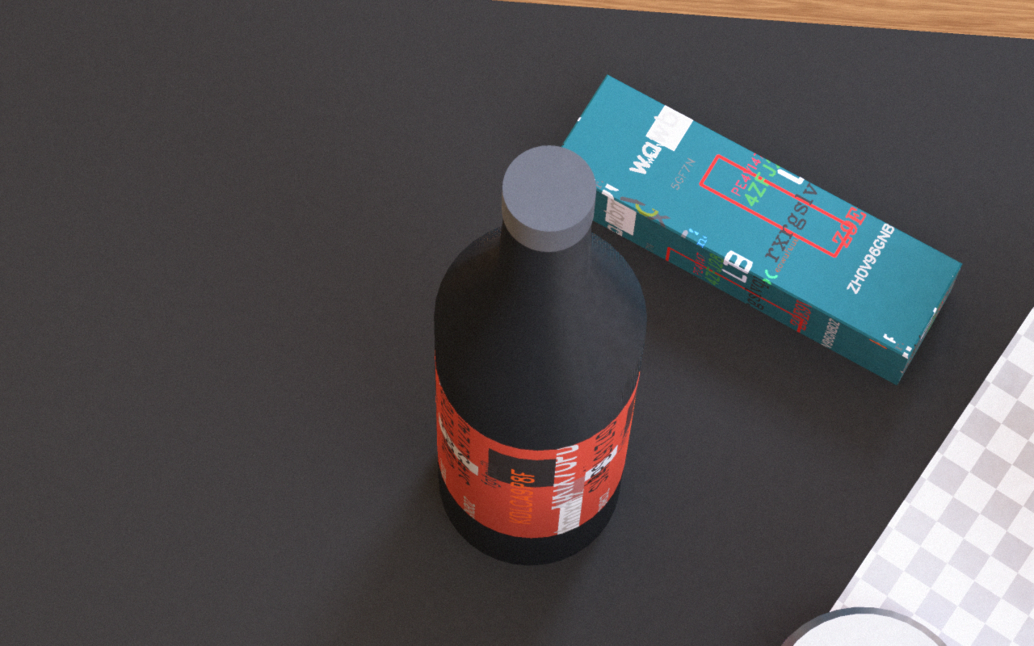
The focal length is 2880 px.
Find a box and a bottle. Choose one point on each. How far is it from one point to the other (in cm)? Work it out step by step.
Box: at (760, 231), depth ≈ 120.3 cm
Bottle: at (536, 369), depth ≈ 99.3 cm
Offset in the image plane ≈ 11.0 cm
Depth offset = 120.3 − 99.3 = 21.0 cm
Straight-line distance = √(offset in the image plane² + depth offset²) = √(11.0² + 21.0²) = 23.7 cm
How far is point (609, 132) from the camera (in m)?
1.22
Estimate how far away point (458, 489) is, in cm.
113.3
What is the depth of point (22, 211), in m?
1.24
